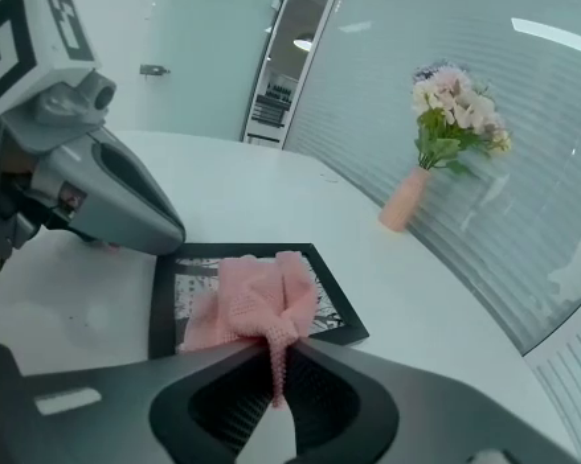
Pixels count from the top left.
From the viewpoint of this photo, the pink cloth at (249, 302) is 11.2cm away.
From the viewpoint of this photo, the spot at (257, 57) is 132.1cm away.
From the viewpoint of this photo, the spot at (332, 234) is 27.6cm away.
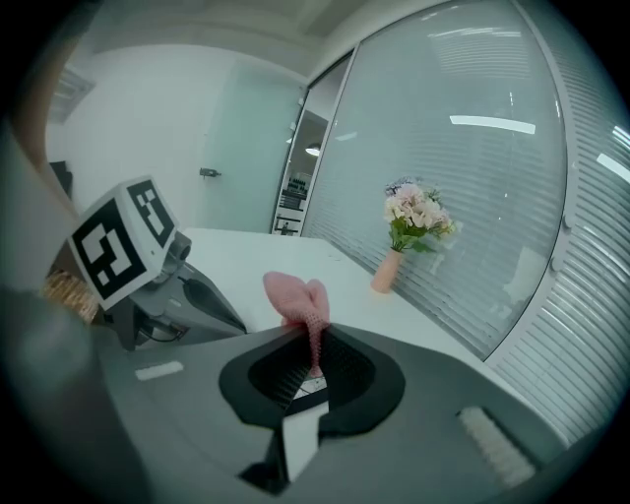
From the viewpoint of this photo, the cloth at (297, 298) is 11.6cm away.
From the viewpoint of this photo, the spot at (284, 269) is 38.2cm away.
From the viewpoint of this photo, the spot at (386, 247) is 49.4cm away.
